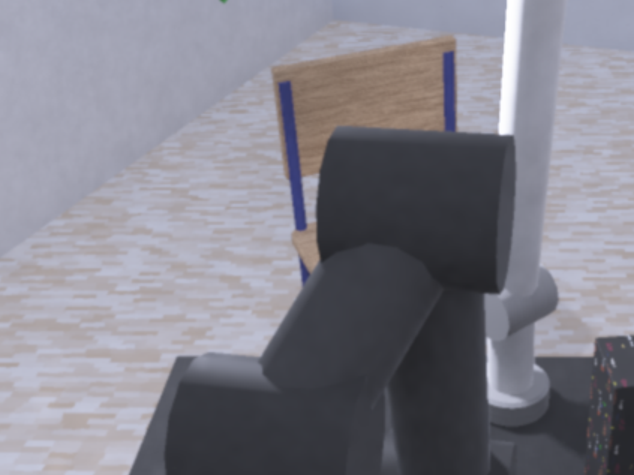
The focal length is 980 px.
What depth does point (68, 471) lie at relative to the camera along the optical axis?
7.684ft

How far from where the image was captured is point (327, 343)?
0.618 m

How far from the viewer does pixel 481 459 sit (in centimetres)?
80.7

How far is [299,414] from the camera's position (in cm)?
60.4

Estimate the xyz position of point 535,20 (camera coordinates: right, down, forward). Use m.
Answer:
(0.189, -0.188, 0.843)

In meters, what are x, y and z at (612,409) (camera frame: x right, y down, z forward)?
(0.266, 0.156, 0.860)

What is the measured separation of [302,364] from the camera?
61.9 cm

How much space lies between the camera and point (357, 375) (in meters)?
0.619

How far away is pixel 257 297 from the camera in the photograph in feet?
9.497

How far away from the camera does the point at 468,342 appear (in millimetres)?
703

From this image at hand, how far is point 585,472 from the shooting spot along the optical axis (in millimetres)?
996
